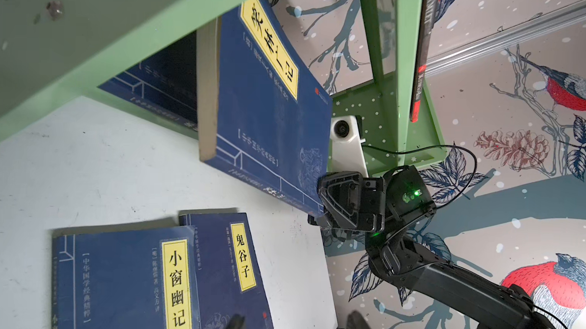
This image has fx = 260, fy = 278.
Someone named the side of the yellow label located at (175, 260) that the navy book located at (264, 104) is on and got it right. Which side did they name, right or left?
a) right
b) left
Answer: a) right
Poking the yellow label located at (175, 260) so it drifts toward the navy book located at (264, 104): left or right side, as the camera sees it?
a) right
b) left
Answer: b) left
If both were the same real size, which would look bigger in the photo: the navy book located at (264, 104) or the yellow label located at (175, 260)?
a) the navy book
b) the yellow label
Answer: a) the navy book
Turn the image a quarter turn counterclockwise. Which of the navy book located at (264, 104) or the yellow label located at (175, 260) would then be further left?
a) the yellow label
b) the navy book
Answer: b) the navy book
